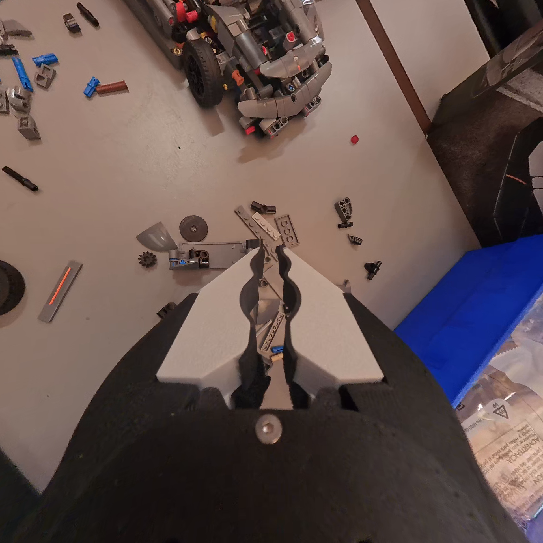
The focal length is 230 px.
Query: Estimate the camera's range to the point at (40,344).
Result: About 6.7 inches.
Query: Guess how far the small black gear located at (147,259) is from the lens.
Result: About 7.5 inches.
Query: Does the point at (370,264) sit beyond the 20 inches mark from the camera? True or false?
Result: False.
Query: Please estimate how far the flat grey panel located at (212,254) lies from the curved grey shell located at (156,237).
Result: About 1.9 inches.
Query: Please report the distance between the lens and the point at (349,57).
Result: About 10.2 inches.
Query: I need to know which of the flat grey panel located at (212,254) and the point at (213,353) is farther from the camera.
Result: The flat grey panel located at (212,254).
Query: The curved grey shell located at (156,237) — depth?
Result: About 7.6 inches.
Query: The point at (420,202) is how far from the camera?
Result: About 10.9 inches.
